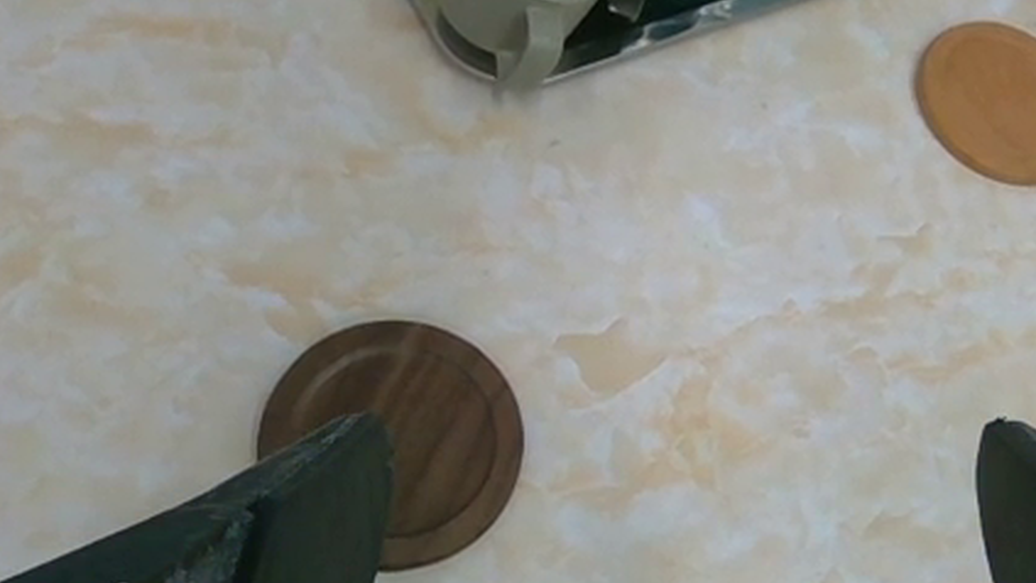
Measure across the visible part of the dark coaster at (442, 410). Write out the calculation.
True size ≈ 9.0 cm
Edges: (308, 348), (496, 517)
Size in pixels = √((496 - 308)² + (517 - 348)²) = 253 px
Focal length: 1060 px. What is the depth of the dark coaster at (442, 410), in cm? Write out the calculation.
Depth = focal length × true size / size in pixels = 1060 × 9.0 / 253 = 37.7 cm
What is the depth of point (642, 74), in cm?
46.7
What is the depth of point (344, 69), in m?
0.431
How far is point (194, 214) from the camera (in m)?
0.391
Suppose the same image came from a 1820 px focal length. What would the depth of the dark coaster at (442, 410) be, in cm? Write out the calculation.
Depth = focal length × true size / size in pixels = 1820 × 9.0 / 253 = 64.7 cm
